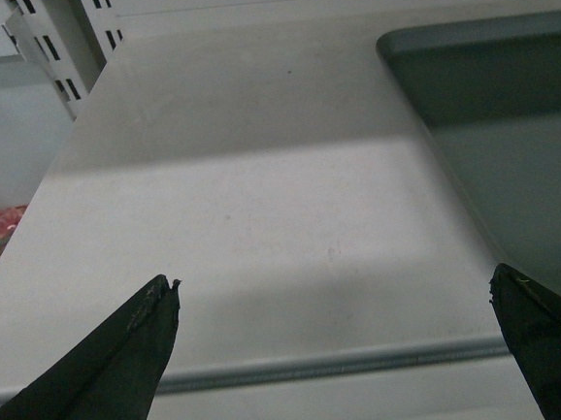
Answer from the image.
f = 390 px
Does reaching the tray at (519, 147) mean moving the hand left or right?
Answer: right
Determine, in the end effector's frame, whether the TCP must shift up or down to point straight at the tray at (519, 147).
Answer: down
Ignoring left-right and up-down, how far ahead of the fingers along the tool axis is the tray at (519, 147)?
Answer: 0.147 meters
